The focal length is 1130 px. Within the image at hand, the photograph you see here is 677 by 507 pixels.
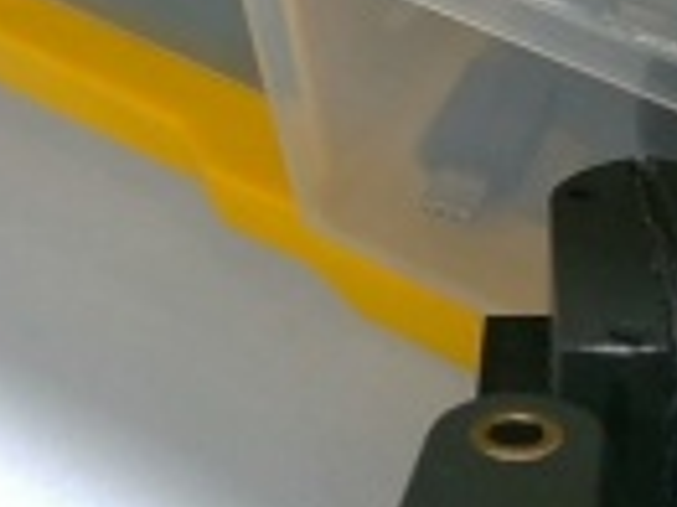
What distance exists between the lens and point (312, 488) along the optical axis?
16.5 centimetres

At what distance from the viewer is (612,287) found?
0.283 ft

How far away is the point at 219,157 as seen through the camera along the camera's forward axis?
0.172m

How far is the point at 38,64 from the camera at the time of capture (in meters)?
0.192

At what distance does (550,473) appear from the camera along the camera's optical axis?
0.223 ft

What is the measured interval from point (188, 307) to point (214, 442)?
24 millimetres

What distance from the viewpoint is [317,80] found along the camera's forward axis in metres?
0.143

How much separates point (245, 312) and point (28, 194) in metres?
0.047

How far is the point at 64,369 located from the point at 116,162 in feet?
0.133

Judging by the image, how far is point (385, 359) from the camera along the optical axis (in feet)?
0.574

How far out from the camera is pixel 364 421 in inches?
6.68

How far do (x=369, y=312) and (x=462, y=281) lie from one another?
0.025 metres

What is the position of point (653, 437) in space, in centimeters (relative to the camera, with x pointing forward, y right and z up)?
(7.9, 2.3, -1.3)

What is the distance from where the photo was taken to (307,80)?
5.65 inches

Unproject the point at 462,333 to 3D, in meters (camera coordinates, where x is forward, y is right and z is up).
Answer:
(0.164, 0.018, -0.012)

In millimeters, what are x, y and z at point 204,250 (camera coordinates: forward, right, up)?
(192, -21, 1)
